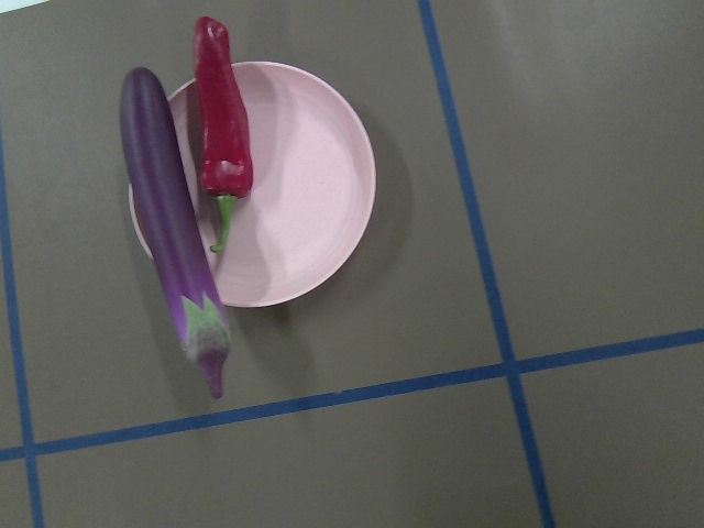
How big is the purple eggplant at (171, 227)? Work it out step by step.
Actual size ≈ 25.1 cm
Edges: (129, 72), (217, 397)
Apparent size = √((217 - 129)² + (397 - 72)²) = 337 px
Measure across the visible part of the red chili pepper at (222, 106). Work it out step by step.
Actual size ≈ 15.9 cm
Edges: (218, 22), (229, 228)
Apparent size = √((229 - 218)² + (228 - 22)²) = 206 px
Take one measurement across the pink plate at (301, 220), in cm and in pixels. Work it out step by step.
Actual size ≈ 19.2 cm
Edges: (253, 61), (310, 290)
Apparent size = √((310 - 253)² + (290 - 61)²) = 236 px
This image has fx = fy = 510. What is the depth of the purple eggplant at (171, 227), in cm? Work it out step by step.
Depth = focal length × actual size / apparent size = 510 × 25.1 / 337 = 38.0 cm
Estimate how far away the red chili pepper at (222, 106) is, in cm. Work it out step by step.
Depth = focal length × actual size / apparent size = 510 × 15.9 / 206 = 39.4 cm
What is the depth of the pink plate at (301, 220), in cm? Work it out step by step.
Depth = focal length × actual size / apparent size = 510 × 19.2 / 236 = 41.5 cm
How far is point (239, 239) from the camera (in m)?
0.422
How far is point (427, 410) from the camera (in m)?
0.394
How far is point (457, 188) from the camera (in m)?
0.411
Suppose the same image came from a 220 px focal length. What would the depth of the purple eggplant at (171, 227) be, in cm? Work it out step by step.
Depth = focal length × actual size / apparent size = 220 × 25.1 / 337 = 16.4 cm
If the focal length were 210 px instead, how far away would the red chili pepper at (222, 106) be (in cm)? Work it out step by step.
Depth = focal length × actual size / apparent size = 210 × 15.9 / 206 = 16.2 cm
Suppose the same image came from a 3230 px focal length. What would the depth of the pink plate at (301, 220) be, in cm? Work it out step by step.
Depth = focal length × actual size / apparent size = 3230 × 19.2 / 236 = 262.8 cm
